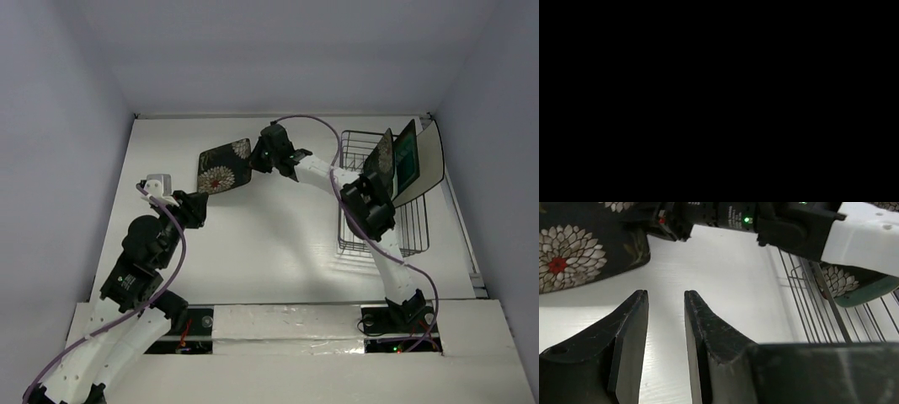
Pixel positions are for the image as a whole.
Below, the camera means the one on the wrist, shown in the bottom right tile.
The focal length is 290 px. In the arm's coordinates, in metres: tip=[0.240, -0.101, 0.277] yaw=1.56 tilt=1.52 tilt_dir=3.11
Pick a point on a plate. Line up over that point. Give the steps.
Plate: pixel (574, 233)
Where the gripper would land: (595, 396)
Offset right in the image ≈ -0.069 m
Offset up in the image ≈ 0.211 m
Image right, in the arm's axes = (cos(yaw), sin(yaw)) = (cos(1.56), sin(1.56)) = (0.011, 1.000)
Image up, in the arm's axes = (-sin(yaw), cos(yaw)) = (-1.000, 0.011)
Move = offset right × image right + offset up × image up = -0.069 × (0.011, 1.000) + 0.211 × (-1.000, 0.011) = (-0.212, -0.067) m
New position = tip + move = (0.240, -0.101) + (-0.212, -0.067) = (0.028, -0.168) m
Distance to move = √((-0.212)² + (-0.067)²) = 0.222 m
Lined up before the move (within 0.02 m)? 0.222 ≥ 0.02, so no
